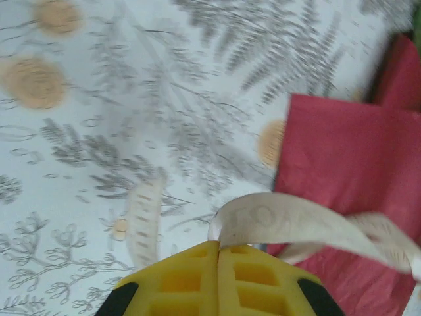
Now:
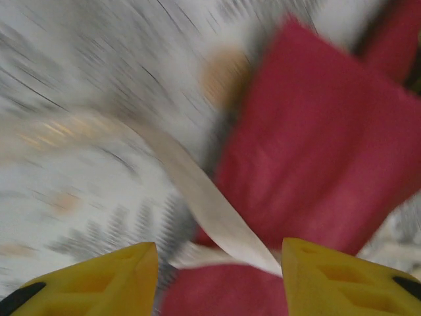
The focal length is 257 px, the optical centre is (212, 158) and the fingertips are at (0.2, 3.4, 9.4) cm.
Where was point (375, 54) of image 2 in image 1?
[389, 94]
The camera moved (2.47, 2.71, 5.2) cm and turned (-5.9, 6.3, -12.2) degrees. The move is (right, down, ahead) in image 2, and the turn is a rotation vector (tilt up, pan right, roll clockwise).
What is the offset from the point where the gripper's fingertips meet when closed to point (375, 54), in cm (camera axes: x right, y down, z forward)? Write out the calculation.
Same point in image 1: (389, 94)
Lens distortion: small
Without the rotation = (389, 94) rotated by (5.9, -6.3, 12.2) degrees = (365, 105)
Shift in y = 105 - 54 = 51 px
Pixels from centre = 105 - 158 = -53 px
Depth = (focal length * move down - pixels from centre * move ahead) / shift = (257 * 2.71 - (-53) * 5.2) / 51 = (696.47 - (-275.6)) / 51 = 972.07 / 51 = 19.1 cm
Right of the camera = (x - centre x) * depth / focal length = (375 - 212) * 19.1 / 257 = 12.1 cm
Down from the camera = (y - centre y) * depth / focal length = (54 - 158) * 19.1 / 257 = -7.7 cm
Offset = (right, down, depth) - fingertips = (12.1, -7.7, 19.1) - (0.2, 3.4, 9.4) = (11.9, -11.1, 9.7) cm
Between the fingers? no
